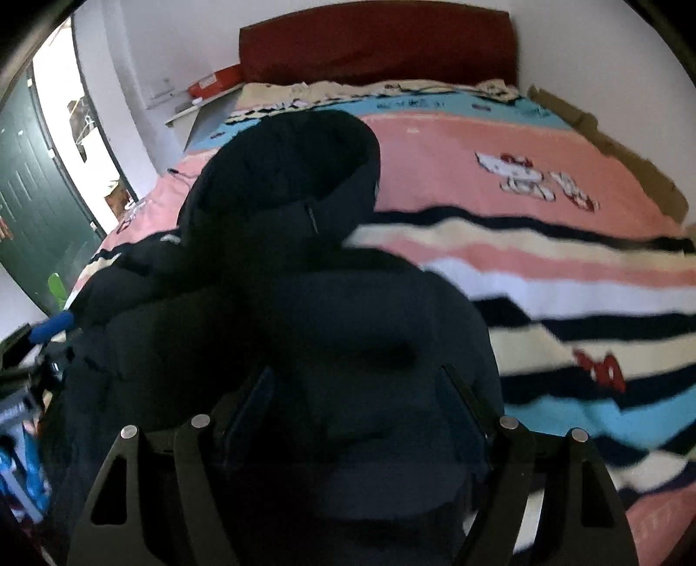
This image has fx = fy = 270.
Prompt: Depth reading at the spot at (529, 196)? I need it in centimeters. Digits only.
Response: 36.4

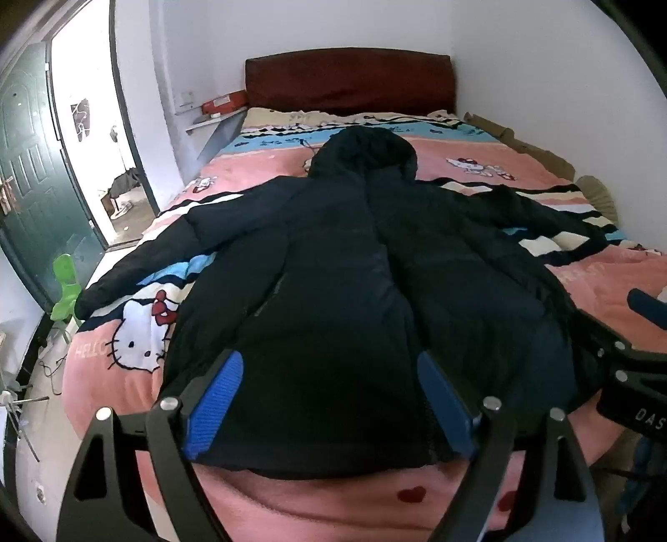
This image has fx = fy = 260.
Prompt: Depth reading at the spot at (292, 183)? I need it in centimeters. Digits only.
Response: 52.9

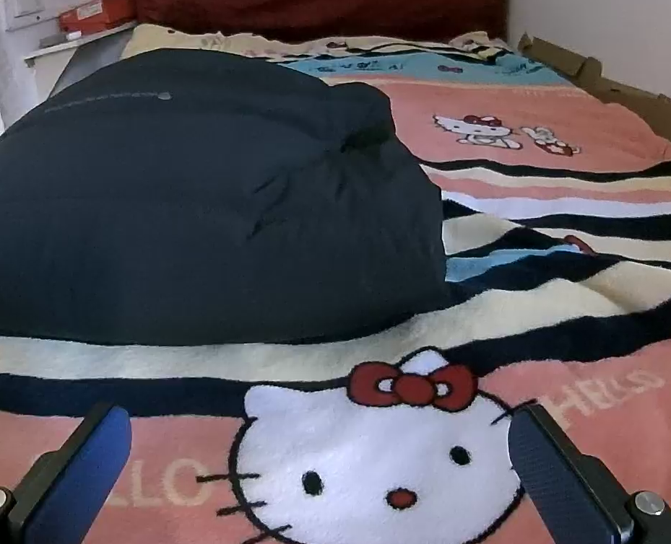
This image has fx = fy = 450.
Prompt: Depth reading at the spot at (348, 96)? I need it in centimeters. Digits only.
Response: 41.8

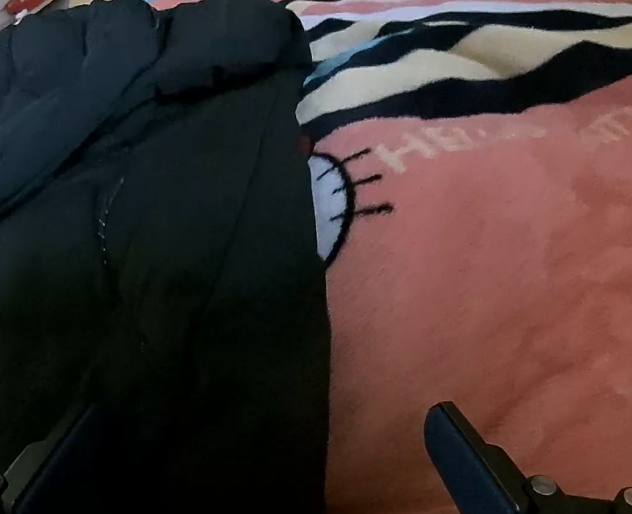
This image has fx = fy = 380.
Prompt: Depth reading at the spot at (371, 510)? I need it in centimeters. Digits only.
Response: 9.3

